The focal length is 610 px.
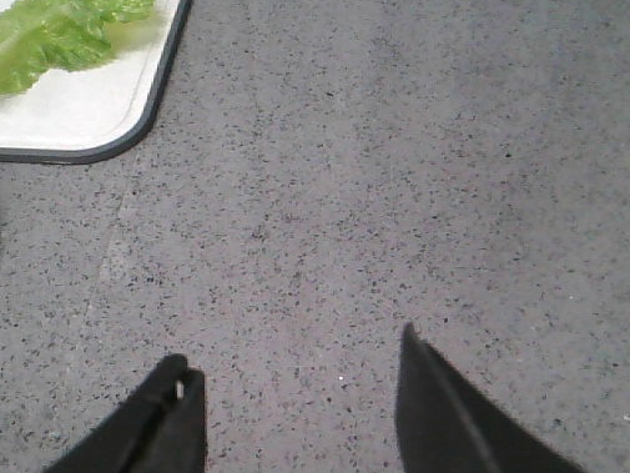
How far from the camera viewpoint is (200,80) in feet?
1.435

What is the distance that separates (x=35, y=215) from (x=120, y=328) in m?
0.099

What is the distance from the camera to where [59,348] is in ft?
0.997

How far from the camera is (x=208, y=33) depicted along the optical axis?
474 millimetres

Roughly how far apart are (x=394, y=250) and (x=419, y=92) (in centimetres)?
14.0

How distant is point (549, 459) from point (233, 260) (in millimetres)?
274

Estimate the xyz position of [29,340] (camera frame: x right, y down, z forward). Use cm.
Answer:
(-14.4, 5.2, 30.6)

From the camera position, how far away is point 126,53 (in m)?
0.445

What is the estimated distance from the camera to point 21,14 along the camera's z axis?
0.454 meters

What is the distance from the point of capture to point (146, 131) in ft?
1.311

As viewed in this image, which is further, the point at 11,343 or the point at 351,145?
the point at 351,145

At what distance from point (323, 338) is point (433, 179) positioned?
130mm

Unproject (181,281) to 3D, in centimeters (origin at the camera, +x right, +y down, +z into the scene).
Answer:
(-7.2, 2.4, 33.0)

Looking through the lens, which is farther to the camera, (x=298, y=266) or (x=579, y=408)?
(x=298, y=266)

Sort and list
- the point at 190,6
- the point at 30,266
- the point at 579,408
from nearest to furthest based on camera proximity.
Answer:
the point at 579,408
the point at 30,266
the point at 190,6

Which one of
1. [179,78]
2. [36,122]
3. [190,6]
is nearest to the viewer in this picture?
[36,122]

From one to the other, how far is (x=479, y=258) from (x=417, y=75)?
0.163 meters

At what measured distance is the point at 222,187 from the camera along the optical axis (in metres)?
0.373

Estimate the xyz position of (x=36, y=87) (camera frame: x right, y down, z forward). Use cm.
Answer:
(-19.3, -10.3, 41.9)

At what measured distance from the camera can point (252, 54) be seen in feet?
1.499

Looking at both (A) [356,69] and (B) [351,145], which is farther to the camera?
(A) [356,69]

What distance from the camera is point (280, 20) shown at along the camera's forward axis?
19.06 inches

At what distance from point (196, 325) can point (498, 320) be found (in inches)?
6.07
